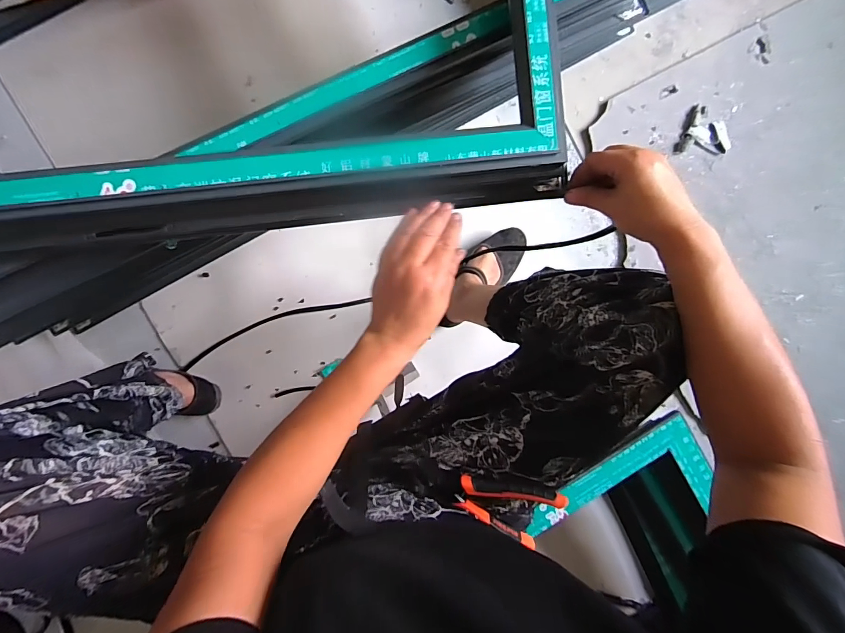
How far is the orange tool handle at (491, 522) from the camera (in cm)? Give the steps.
Opposite edges: (459, 501), (536, 546)
Real span ≈ 10.5 cm
Span in pixels = √((536 − 459)² + (546 − 501)²) = 89 px
Focal length ≈ 390 px
Depth = focal length × real span ÷ span in pixels = 390 × 10.5 ÷ 89 = 46.0 cm
